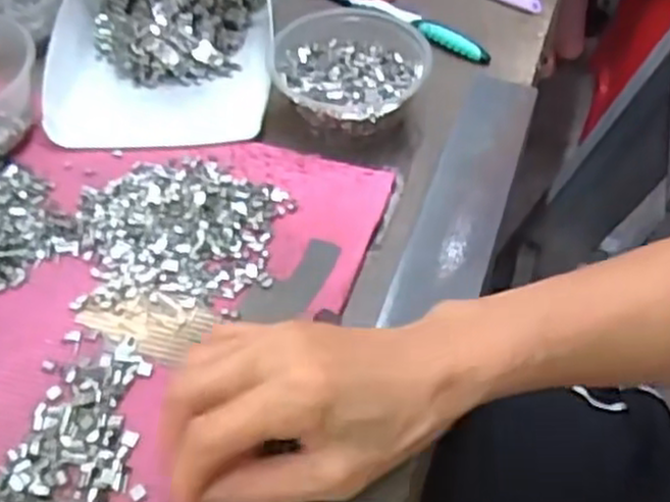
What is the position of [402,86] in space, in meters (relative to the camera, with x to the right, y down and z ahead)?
(0.045, -0.110, 0.505)

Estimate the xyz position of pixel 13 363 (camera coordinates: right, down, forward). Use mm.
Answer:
(-165, 56, 415)

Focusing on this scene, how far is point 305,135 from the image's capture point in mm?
521

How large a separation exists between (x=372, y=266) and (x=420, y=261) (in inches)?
1.14

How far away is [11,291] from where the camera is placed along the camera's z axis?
0.442 meters

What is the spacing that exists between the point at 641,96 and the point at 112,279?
0.649 meters

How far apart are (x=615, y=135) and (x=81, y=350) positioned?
70.3 centimetres

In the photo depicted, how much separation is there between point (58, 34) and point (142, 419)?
291 mm

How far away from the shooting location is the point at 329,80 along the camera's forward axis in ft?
1.709

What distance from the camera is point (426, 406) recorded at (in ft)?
1.078

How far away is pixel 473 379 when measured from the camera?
340mm

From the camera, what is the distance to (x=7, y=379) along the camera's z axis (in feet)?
1.346

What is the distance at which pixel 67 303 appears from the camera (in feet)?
1.427

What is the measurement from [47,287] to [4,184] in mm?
83

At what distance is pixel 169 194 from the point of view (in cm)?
47.4

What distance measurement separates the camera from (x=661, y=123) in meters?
0.871

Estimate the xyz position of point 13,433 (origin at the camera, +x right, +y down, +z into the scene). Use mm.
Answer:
(-154, 85, 391)

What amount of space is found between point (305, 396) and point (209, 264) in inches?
6.20
